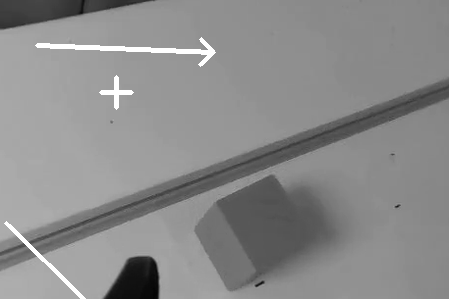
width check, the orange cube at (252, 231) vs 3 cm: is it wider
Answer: Yes.
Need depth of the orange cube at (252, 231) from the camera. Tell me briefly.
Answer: Looks like 37.7 cm.
